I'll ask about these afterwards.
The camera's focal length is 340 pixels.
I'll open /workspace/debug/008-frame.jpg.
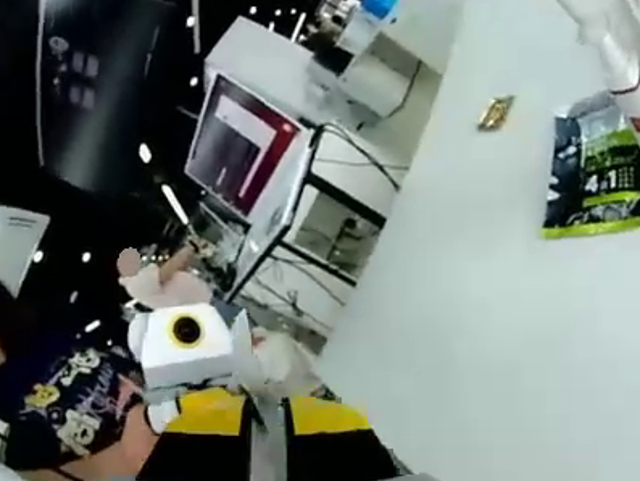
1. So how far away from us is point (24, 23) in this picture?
126.5 centimetres
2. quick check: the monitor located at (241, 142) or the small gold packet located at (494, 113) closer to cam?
The small gold packet
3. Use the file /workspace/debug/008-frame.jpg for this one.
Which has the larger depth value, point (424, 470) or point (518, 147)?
Point (518, 147)
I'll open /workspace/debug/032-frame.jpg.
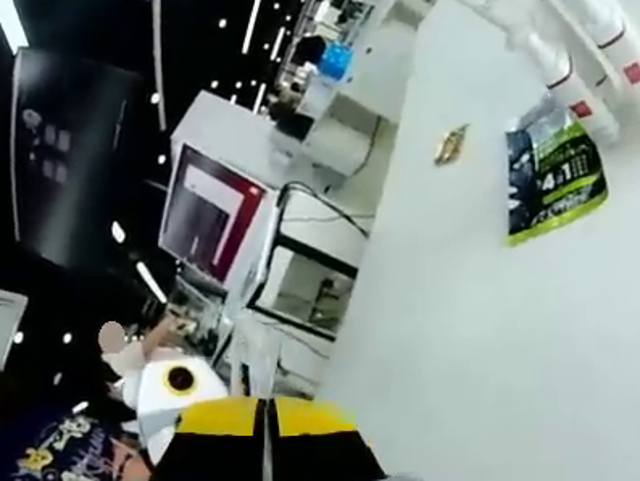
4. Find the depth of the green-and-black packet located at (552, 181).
25.5 centimetres
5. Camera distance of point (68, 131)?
56.7 centimetres
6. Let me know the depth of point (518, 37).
17.4 centimetres
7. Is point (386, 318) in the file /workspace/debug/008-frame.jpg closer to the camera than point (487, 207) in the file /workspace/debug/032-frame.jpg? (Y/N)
N
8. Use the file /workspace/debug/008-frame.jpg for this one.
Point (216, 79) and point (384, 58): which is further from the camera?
Point (384, 58)
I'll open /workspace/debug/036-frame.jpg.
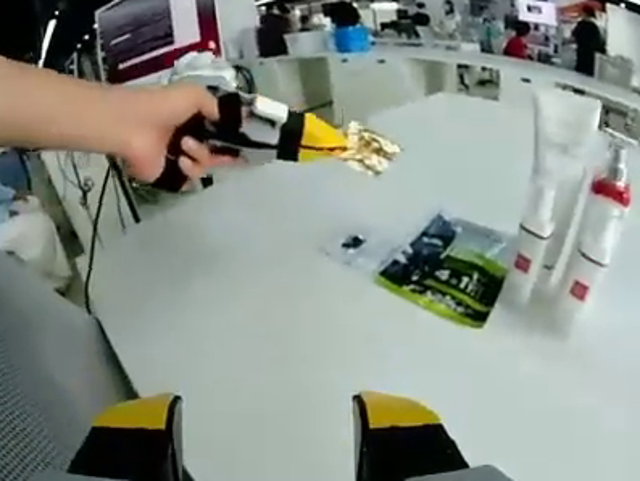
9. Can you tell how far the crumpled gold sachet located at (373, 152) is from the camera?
32.8 centimetres
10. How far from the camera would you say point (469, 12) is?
406.2 centimetres
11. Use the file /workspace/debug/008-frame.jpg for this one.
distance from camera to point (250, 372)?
25.4 centimetres
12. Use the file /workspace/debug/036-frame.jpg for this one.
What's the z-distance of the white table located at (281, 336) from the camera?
27.9 centimetres
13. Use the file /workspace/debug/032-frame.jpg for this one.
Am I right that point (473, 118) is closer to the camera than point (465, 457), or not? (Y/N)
N
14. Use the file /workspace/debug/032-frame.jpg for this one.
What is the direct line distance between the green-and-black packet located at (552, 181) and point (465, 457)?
24.2 centimetres
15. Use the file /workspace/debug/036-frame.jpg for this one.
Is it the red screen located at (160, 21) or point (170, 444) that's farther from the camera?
The red screen located at (160, 21)
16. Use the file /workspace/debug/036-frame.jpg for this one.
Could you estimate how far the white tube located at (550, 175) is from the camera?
22.1 centimetres
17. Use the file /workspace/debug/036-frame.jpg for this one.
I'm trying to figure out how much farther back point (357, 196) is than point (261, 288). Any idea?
14.2 centimetres
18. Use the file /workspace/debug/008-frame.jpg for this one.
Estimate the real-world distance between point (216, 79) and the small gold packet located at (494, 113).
54.4 centimetres
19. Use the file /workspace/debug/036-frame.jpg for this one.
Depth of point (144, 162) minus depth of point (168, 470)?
19.1 centimetres
